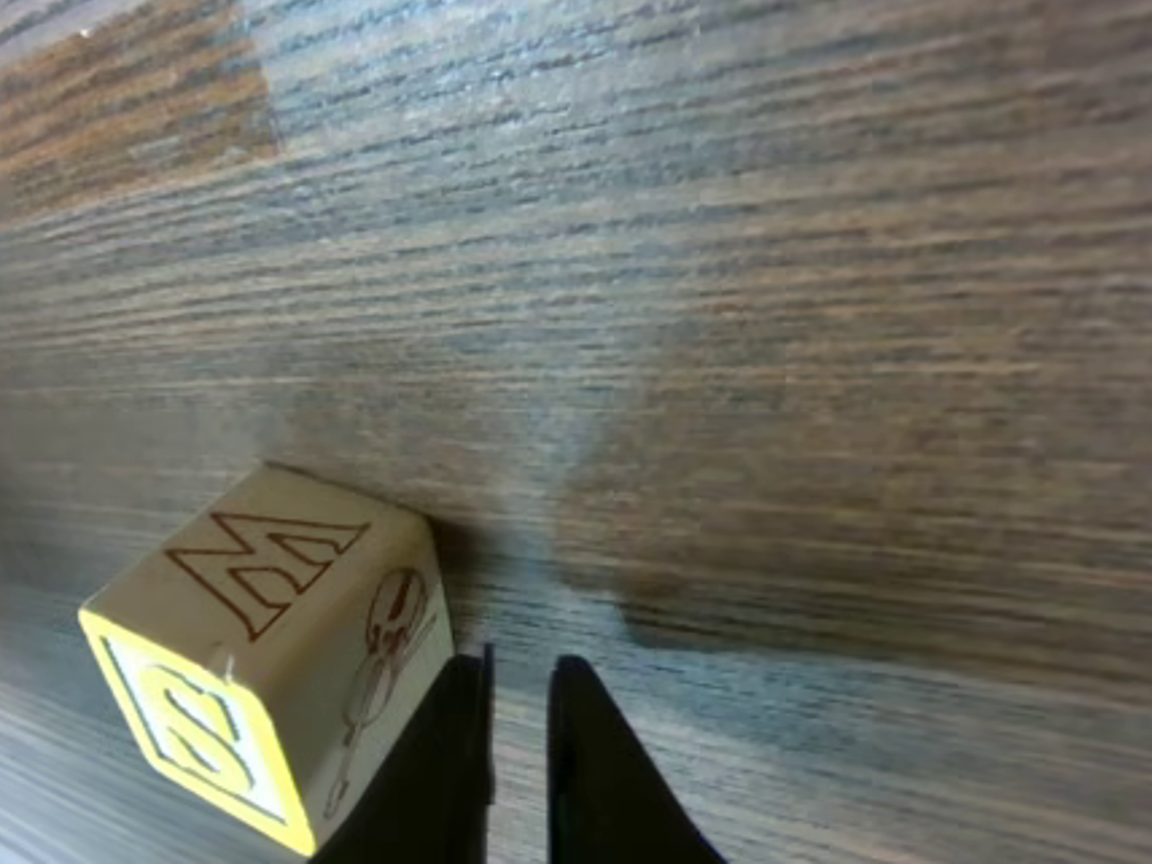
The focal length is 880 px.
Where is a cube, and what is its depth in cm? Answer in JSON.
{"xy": [267, 633], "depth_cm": 9.2}
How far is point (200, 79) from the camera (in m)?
0.09
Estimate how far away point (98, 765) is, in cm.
23.3
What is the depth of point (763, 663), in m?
0.09
